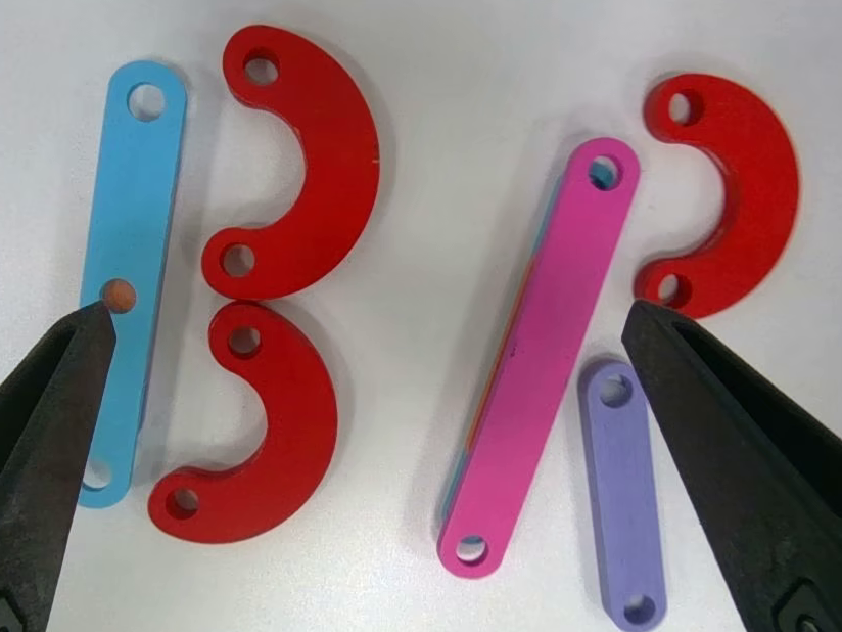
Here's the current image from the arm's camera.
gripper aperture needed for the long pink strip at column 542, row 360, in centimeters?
2.1

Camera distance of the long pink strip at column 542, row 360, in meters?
0.186

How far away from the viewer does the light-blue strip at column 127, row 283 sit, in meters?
0.178

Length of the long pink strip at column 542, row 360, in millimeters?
132

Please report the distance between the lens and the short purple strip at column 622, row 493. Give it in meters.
0.197

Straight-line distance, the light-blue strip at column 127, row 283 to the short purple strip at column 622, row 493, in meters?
0.157

